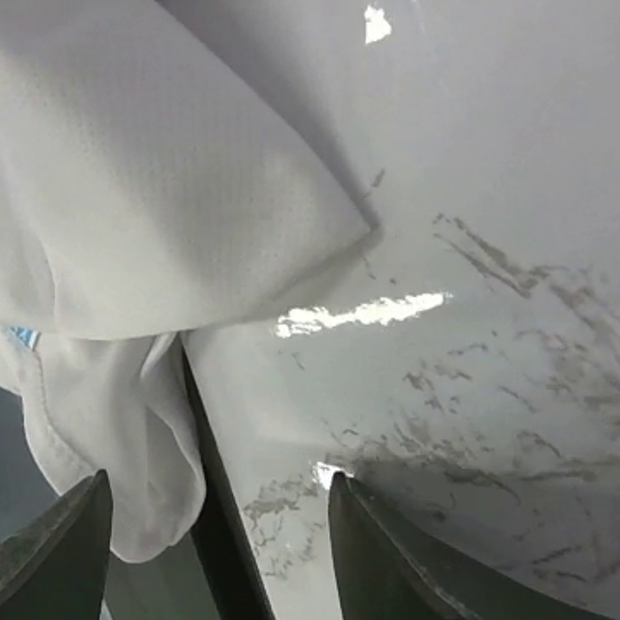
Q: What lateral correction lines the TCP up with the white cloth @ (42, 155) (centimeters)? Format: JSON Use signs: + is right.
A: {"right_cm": -3.3}
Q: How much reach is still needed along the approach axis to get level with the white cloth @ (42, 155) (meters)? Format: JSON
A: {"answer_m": 0.038}
